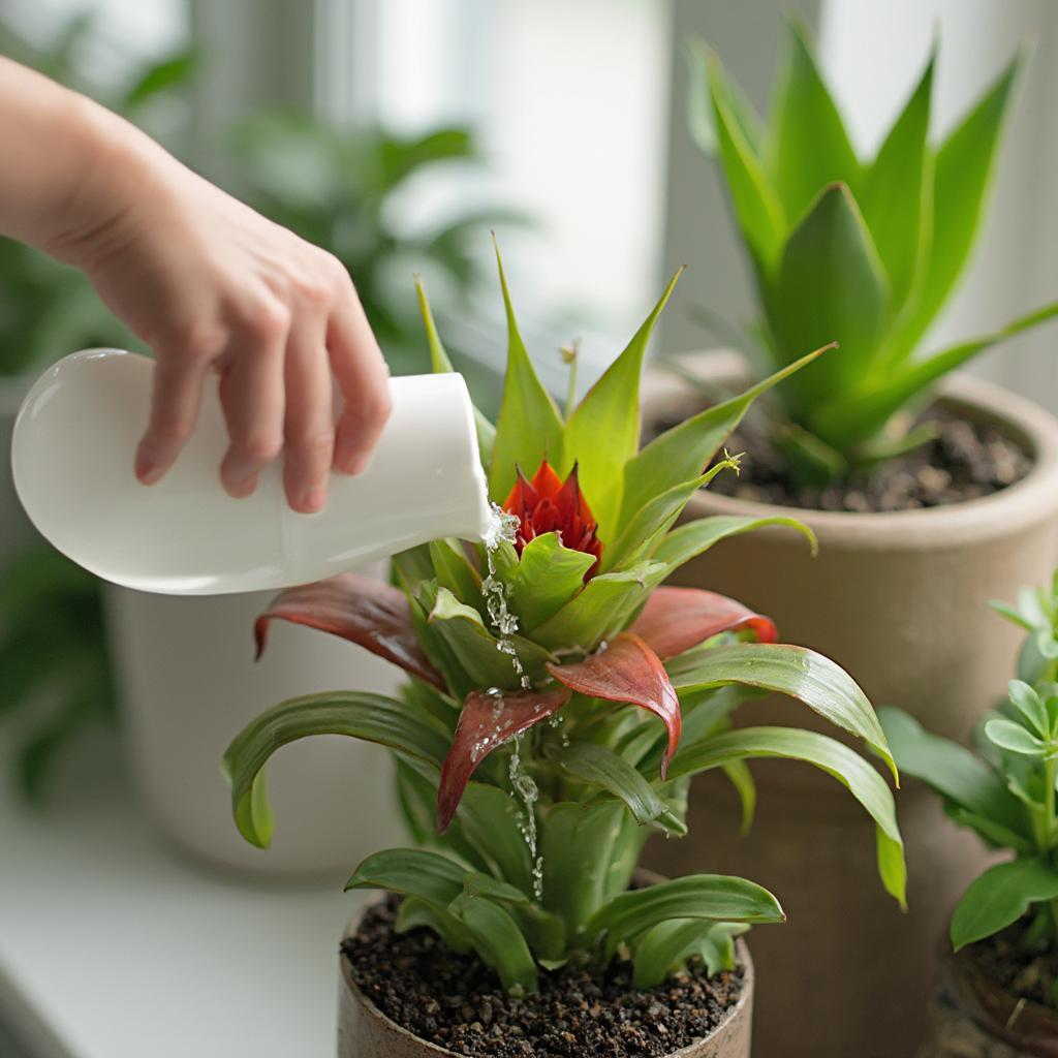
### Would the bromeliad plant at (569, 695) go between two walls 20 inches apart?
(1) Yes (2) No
1

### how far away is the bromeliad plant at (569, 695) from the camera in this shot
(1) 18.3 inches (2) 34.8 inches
2

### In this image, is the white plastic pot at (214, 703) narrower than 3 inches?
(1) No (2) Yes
1

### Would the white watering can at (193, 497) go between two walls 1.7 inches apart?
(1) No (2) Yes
1

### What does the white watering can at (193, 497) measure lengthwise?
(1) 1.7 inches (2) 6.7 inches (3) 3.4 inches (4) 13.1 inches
2

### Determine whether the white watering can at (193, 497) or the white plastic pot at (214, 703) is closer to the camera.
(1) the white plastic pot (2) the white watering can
2

